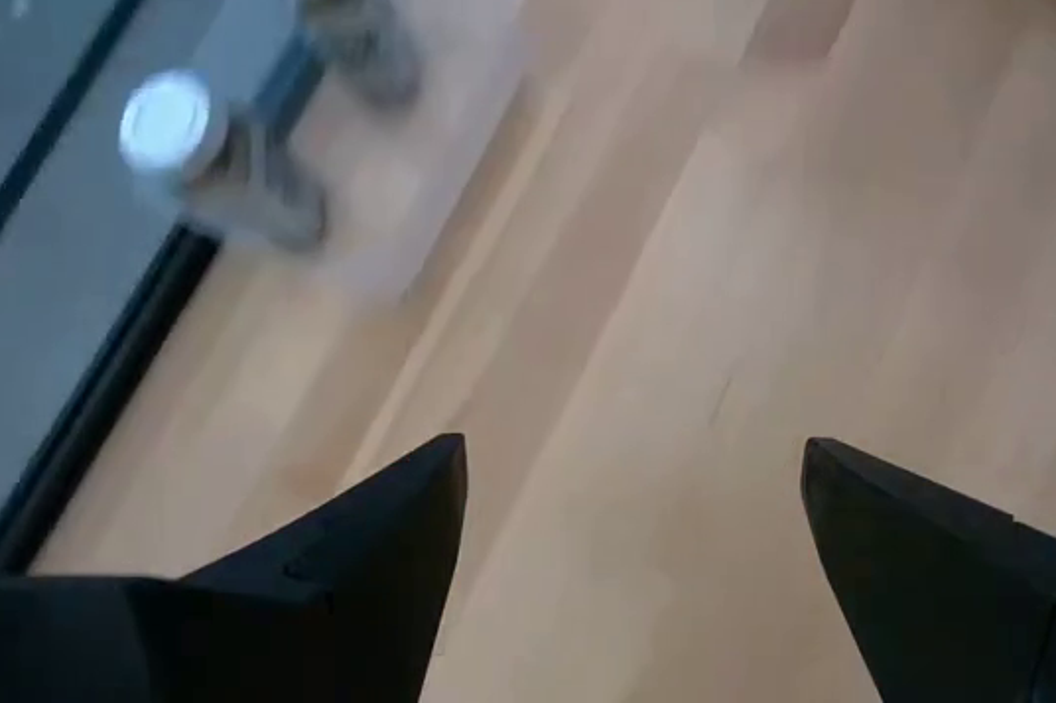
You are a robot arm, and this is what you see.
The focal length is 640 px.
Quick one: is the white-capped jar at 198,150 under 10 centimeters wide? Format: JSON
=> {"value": true}
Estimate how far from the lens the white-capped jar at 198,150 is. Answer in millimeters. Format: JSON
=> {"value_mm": 284}
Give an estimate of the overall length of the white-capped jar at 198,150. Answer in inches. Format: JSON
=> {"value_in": 4.6}
